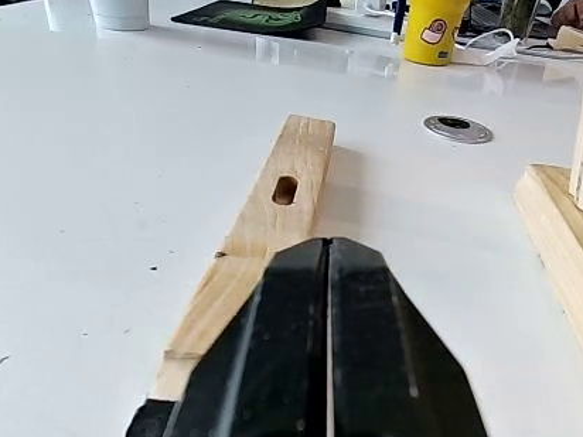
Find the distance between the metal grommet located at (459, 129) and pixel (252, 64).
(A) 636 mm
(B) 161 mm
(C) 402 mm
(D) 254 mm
D
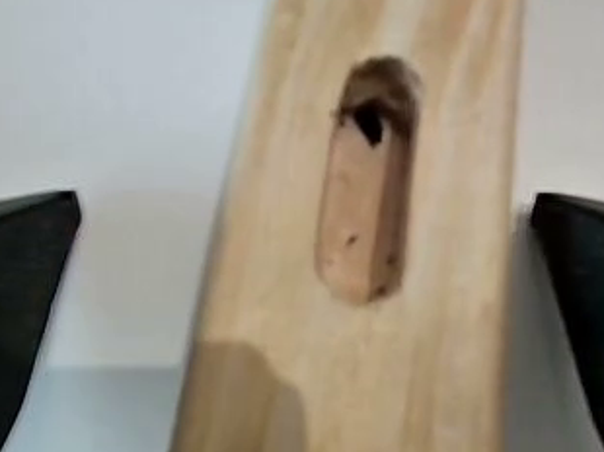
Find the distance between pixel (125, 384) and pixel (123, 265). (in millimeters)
18 mm
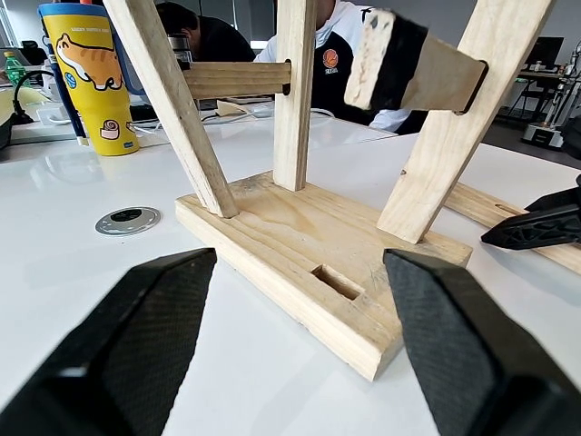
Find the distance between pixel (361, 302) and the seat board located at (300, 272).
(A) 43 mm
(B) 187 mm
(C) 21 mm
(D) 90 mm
A
